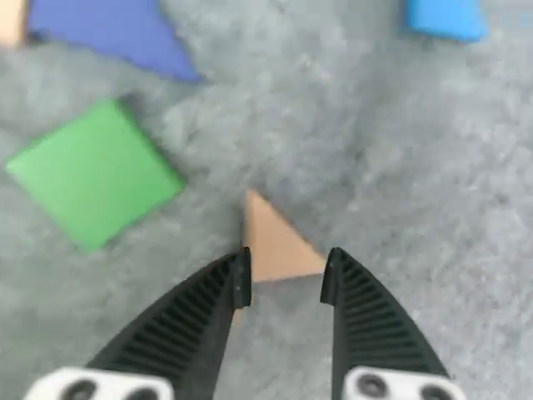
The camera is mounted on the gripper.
**Question:** After swapping the positions of the small tan triangle located at (271,242) and the green square located at (92,172) in an editor, which side of the small tan triangle located at (271,242) is the green square located at (92,172) on, left or right?
**Answer:** right

**Question:** A card covers exactly one half of the image, left or right. Which half must it be if the green square located at (92,172) is hidden?
**Answer:** left

